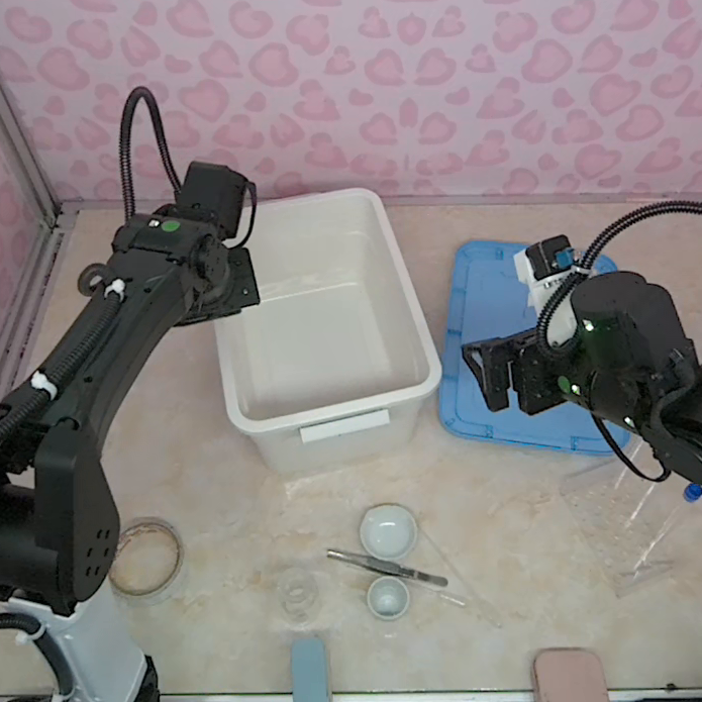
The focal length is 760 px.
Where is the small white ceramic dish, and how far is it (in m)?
(388, 597), 0.832 m
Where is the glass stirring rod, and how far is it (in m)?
(436, 545), 0.880 m
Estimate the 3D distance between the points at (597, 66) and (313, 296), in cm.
52.3
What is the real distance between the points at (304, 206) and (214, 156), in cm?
27.3
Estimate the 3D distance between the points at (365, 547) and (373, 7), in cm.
68.4
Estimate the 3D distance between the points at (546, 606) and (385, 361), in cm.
35.7
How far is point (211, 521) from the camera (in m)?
0.904
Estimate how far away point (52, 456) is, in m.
0.462
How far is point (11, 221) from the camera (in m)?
1.170
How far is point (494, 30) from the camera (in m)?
1.037
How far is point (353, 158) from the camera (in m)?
1.205
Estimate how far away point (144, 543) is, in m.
0.883
